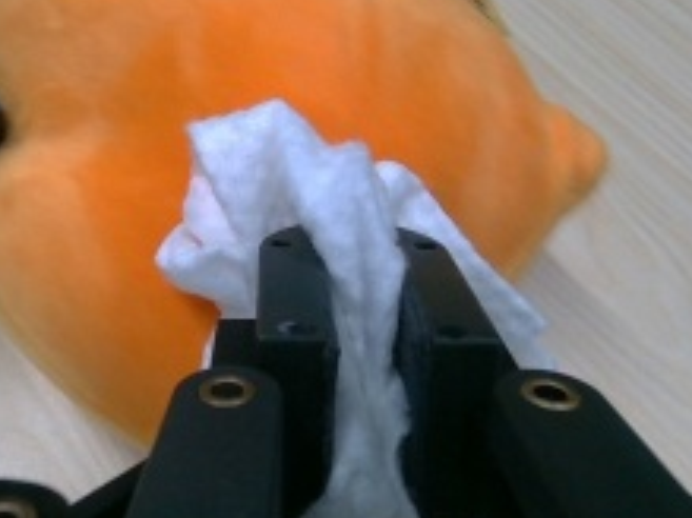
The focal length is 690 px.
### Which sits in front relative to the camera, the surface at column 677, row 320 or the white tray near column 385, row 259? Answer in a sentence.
This photo doesn't show any white tray.

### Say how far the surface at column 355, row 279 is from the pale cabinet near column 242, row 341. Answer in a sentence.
I don't see a pale cabinet.

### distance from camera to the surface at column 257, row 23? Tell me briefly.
About 0.126 m from the camera.

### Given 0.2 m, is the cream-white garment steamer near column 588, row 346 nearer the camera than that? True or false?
This photo doesn't show any cream-white garment steamer.

